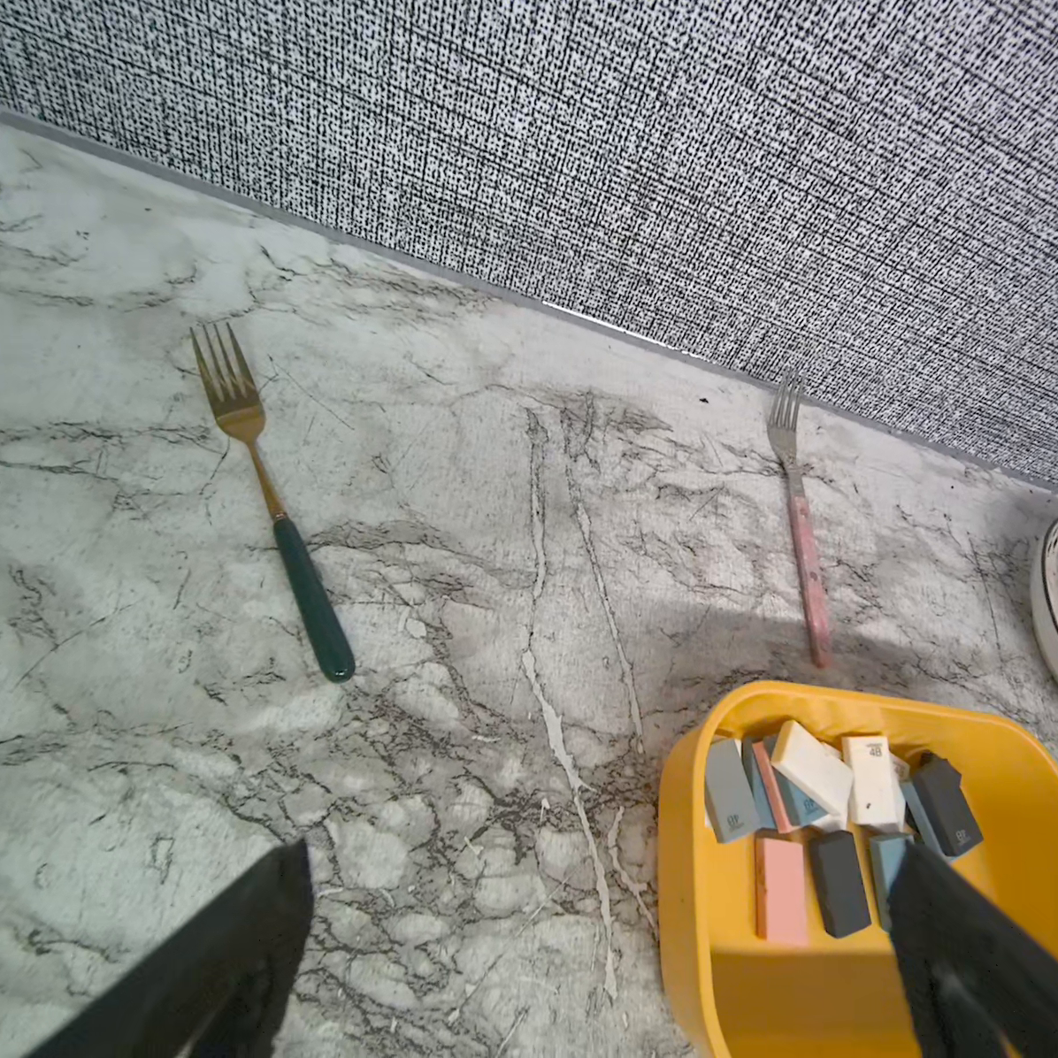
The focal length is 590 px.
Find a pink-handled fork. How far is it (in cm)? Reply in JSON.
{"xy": [784, 414], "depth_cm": 46.1}
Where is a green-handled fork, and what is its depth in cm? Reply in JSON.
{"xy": [235, 403], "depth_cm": 31.4}
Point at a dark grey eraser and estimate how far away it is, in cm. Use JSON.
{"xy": [731, 805], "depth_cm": 30.1}
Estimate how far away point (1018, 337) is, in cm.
46.5
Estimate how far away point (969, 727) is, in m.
0.330
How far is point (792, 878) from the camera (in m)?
0.306
